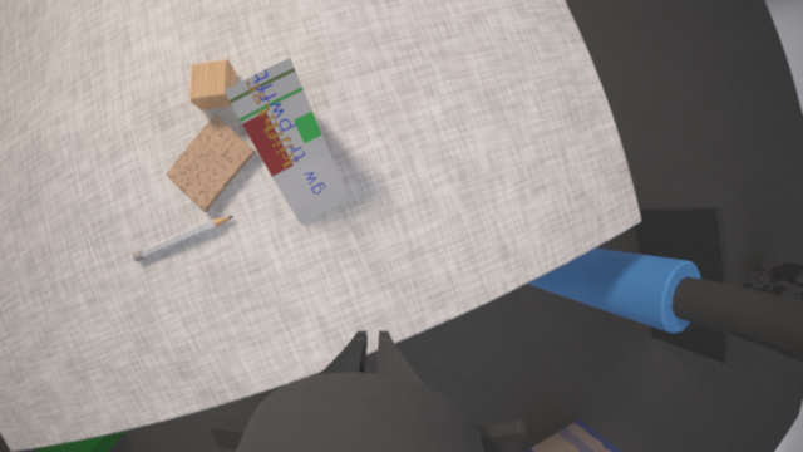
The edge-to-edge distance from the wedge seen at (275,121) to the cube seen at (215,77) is 2.1 centimetres.
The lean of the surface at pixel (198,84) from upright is 90 deg.
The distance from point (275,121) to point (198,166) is 8.9 centimetres.
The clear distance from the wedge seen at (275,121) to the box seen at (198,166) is 0.6 centimetres.
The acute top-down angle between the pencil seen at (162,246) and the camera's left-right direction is 20 deg.
